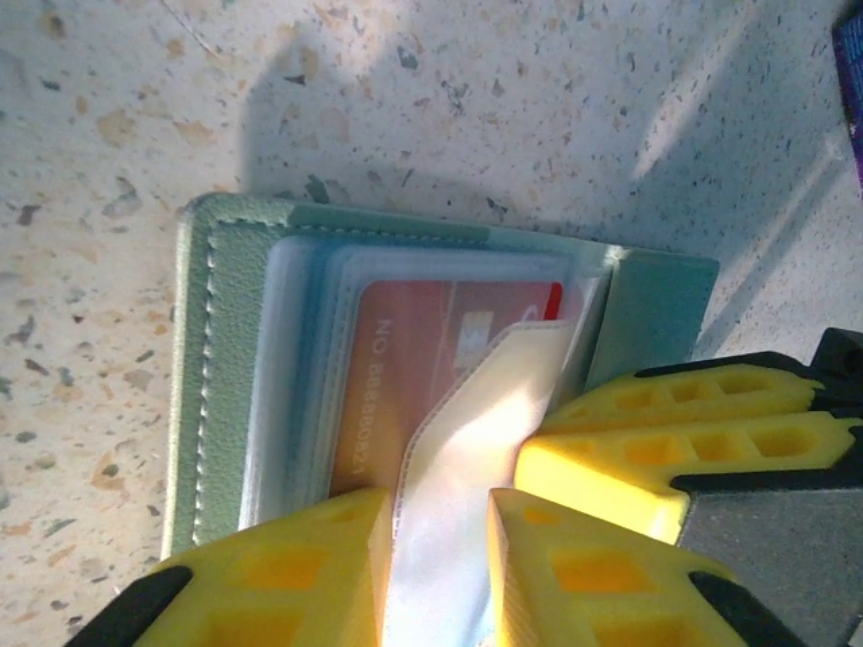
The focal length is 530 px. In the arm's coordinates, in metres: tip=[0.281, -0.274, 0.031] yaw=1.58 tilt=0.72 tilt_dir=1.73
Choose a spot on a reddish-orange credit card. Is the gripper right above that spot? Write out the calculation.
Reddish-orange credit card: at (432, 365)
Where the gripper would land: (411, 493)
Gap right in the image ~ 0.003 m
Gap up in the image ~ 0.027 m
Image right, in the arm's axes = (cos(yaw), sin(yaw)) = (cos(1.58), sin(1.58)) = (-0.009, 1.000)
Image up, in the arm's axes = (-sin(yaw), cos(yaw)) = (-1.000, -0.009)
Move = gap right * image right + gap up * image up = 0.003 * (-0.009, 1.000) + 0.027 * (-1.000, -0.009) = (-0.027, 0.003) m
Target = tip + move = (0.281, -0.274) + (-0.027, 0.003) = (0.254, -0.271) m
Length of the move = sqrt((-0.027)**2 + 0.003**2) = 0.027 m
Lined up (within 0.02 m)? 0.027 >= 0.02, so no
